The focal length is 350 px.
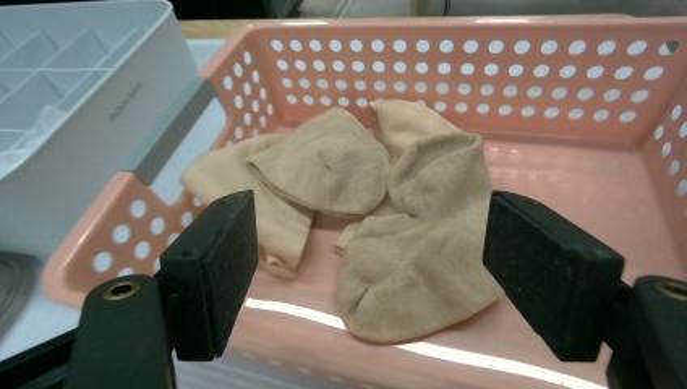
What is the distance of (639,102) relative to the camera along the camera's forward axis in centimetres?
22.1

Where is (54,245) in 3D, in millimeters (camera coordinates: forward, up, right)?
(238, -34, -196)

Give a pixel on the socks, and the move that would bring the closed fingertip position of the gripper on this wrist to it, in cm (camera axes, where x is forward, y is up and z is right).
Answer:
[324,162], offset (10.9, 2.9, -2.0)

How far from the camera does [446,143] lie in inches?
8.83

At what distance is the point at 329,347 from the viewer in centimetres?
18.6

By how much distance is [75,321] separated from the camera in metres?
0.220

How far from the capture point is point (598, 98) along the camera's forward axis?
0.226 metres

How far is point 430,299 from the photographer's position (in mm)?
181

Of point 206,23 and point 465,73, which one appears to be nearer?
point 465,73

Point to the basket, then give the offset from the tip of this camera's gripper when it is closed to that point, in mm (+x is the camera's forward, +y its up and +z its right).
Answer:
[486, 73], offset (121, 89, 88)

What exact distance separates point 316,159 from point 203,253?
15.9 centimetres

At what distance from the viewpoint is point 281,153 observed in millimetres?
238

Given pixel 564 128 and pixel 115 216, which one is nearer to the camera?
pixel 115 216

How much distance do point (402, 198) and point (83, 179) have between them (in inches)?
8.46

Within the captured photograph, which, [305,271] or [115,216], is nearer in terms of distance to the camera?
[115,216]

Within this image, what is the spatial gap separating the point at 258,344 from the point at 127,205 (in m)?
0.094

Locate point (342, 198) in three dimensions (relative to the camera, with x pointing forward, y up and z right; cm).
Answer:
(22.2, -0.2, 0.1)

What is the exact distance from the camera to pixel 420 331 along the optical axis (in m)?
0.179

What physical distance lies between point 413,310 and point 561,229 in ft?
0.388
